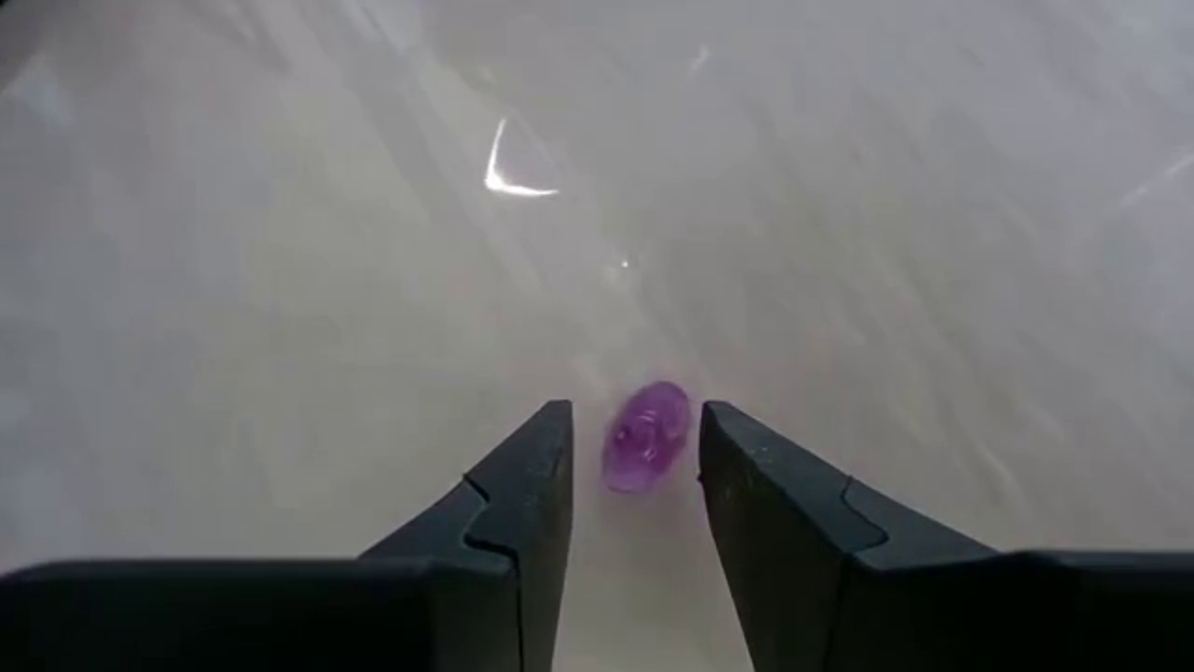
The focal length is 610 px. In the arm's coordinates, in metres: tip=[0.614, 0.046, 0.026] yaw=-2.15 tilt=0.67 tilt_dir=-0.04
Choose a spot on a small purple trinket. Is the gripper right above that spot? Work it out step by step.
Small purple trinket: pixel (648, 430)
Spot straight below the gripper: (674, 440)
Gap right in the picture ≈ -0.005 m
Gap up in the picture ≈ 0.003 m
Picture right, in the arm's axes = (cos(yaw), sin(yaw)) = (cos(-2.15), sin(-2.15)) = (-0.547, -0.837)
Picture up, in the arm's axes = (-sin(yaw), cos(yaw)) = (0.837, -0.547)
Move = gap right × picture right + gap up × picture up = -0.005 × (-0.547, -0.837) + 0.003 × (0.837, -0.547) = (0.005, 0.003) m
Goal = tip + move = (0.614, 0.046) + (0.005, 0.003) = (0.619, 0.049) m
Length of the move = √(0.005² + 0.003²) = 0.006 m
Lined up (within 0.02 m)? 0.006 < 0.02, so yes
